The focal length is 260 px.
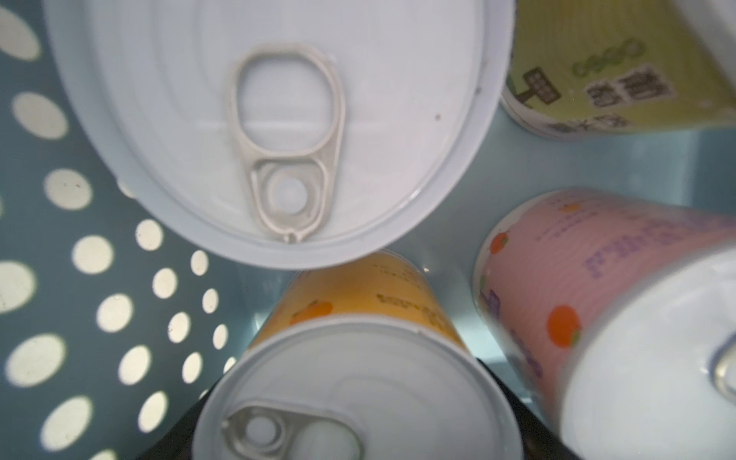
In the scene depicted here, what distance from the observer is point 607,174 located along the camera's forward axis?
0.345 ft

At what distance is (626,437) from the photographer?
6.1 cm

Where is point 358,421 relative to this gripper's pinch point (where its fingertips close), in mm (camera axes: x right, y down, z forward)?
(-1, -12, -40)

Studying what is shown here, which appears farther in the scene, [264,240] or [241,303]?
[241,303]

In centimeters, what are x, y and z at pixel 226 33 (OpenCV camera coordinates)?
(-2.3, -3.1, 4.4)

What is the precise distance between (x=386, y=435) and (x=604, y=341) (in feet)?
0.17

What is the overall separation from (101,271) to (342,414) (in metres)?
0.07

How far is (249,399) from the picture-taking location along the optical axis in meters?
0.06

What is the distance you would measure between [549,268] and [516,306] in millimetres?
15

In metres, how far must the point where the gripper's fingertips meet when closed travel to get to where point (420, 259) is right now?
0.05

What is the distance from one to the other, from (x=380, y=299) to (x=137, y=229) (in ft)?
0.23

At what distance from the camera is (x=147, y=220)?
7.7 cm

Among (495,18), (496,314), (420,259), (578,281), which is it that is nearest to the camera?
(495,18)

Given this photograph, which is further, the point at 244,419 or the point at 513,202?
the point at 513,202

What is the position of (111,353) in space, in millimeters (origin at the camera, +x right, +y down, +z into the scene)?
(-62, 29, 64)

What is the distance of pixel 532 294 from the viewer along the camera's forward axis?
0.251 ft

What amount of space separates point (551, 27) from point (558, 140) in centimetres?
5.1

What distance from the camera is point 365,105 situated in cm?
4.7

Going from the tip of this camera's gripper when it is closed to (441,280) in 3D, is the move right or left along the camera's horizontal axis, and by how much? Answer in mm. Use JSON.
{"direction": "right", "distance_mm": 36}

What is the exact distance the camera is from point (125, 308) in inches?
2.67

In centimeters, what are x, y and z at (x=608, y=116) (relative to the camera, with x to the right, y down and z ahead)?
(6.5, -2.7, 6.8)

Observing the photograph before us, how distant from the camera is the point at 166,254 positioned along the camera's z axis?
0.08 meters

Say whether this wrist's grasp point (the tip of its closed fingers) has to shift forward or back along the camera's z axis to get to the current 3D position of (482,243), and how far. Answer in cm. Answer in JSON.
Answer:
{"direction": "forward", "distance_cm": 1.9}

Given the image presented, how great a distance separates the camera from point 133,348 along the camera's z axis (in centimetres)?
6.9

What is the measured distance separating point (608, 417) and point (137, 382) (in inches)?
4.63

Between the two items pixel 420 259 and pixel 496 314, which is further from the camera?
pixel 420 259

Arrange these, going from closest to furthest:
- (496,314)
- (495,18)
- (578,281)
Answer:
(495,18) → (578,281) → (496,314)
